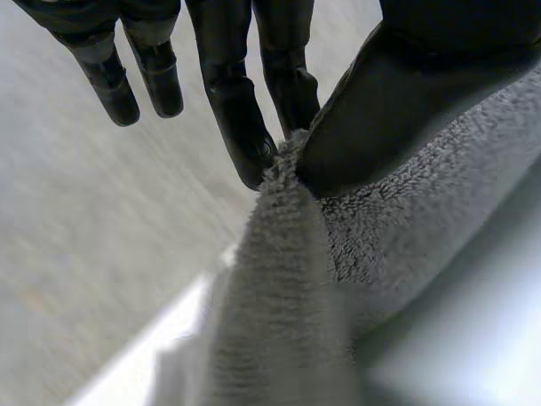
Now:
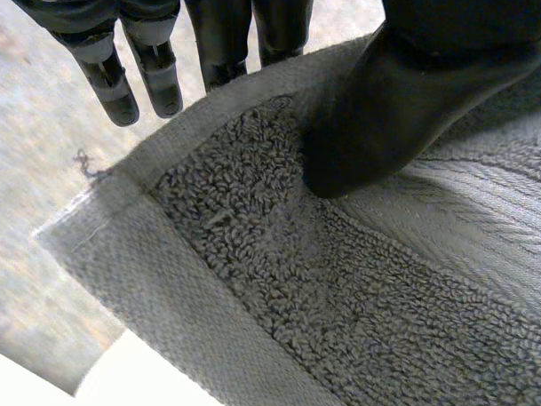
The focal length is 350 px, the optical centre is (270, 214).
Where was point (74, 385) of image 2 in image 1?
out of view
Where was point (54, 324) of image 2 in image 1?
out of view
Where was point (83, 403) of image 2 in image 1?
out of view
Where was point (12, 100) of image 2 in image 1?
out of view
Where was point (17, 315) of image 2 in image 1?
out of view
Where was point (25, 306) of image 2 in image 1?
out of view
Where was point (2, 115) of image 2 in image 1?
out of view
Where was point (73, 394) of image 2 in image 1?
out of view
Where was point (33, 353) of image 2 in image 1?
out of view
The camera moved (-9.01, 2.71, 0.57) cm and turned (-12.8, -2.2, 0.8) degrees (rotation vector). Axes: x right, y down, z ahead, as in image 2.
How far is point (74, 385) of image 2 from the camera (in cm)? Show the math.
In image 1: out of view, so can't triangulate
Estimated depth ≈ 54.1 cm
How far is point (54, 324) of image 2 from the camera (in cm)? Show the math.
In image 1: out of view, so can't triangulate
Estimated depth ≈ 52.6 cm
